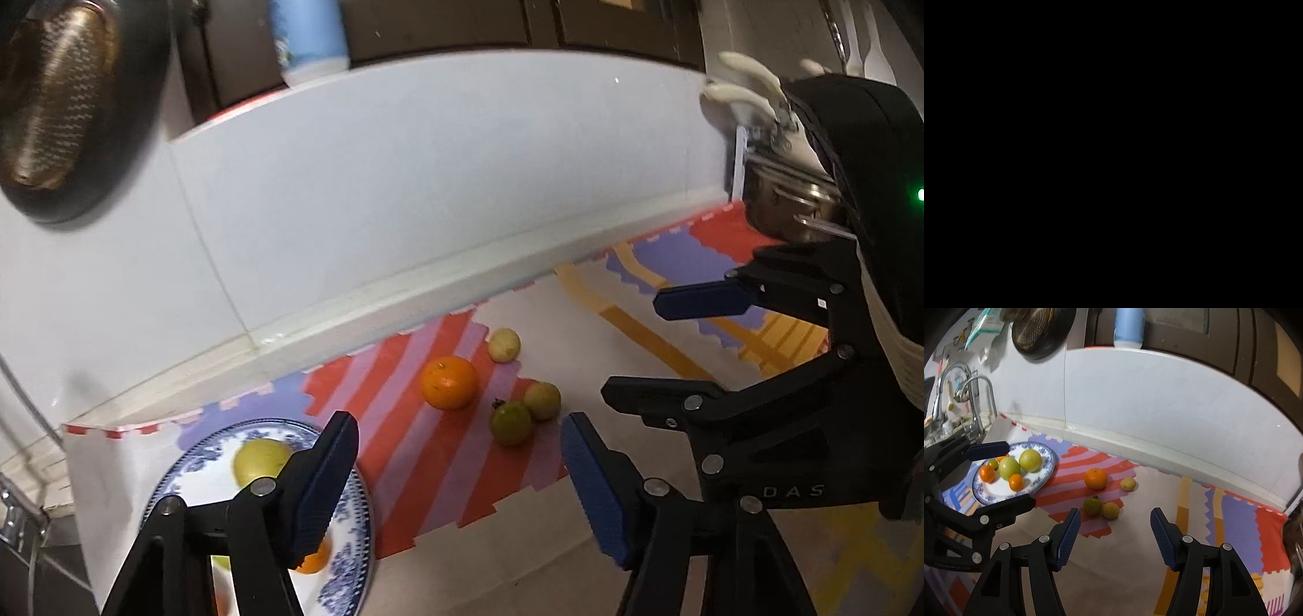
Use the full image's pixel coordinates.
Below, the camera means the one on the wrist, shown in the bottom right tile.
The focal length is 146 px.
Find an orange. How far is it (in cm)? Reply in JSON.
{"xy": [1096, 478], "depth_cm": 25.2}
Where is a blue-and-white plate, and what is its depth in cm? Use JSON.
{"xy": [1042, 478], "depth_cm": 25.8}
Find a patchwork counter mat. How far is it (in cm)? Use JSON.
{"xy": [1232, 516], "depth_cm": 23.3}
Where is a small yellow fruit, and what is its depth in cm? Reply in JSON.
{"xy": [1127, 484], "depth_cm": 26.0}
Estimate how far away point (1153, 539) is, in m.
0.20
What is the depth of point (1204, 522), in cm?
22.6
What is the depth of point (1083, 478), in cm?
28.7
